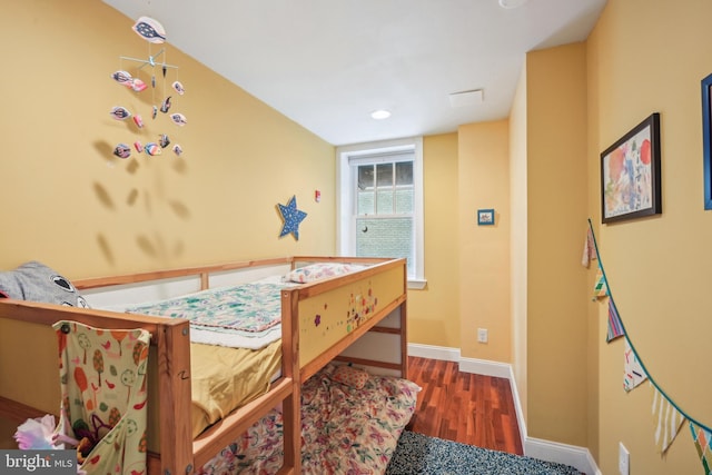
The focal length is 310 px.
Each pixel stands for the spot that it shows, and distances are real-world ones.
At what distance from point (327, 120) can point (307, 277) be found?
1.53 metres

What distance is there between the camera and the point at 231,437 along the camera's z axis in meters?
0.77

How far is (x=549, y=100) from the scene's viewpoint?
175cm

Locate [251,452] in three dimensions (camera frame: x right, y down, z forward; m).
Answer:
(-0.47, 0.98, 1.42)

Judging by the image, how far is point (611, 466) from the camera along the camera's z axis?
1397 mm

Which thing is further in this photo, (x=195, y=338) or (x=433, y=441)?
(x=433, y=441)

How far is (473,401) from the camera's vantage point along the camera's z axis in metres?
2.41

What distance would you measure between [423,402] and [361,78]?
242 centimetres

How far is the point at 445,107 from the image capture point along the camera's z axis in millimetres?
2598

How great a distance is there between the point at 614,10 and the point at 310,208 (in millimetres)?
2561

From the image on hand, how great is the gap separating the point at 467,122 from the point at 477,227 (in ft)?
3.27

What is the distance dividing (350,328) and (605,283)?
120 centimetres

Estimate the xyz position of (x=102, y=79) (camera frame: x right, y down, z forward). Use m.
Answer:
(-1.19, -0.74, 1.47)

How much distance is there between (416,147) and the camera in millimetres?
3348

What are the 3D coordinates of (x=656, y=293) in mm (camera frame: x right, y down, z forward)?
(994, 184, 1029)

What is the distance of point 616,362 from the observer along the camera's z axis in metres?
1.35

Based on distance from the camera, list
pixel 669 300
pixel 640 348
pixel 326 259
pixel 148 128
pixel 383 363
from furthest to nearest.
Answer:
1. pixel 326 259
2. pixel 383 363
3. pixel 148 128
4. pixel 640 348
5. pixel 669 300

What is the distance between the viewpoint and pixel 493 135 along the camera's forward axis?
289 centimetres

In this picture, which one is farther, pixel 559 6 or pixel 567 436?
pixel 567 436

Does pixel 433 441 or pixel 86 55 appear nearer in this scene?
pixel 86 55

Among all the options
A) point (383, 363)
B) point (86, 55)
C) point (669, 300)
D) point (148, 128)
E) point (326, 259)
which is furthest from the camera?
point (326, 259)

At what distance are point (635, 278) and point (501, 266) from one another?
5.57 feet

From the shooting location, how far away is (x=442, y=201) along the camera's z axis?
3.26 meters
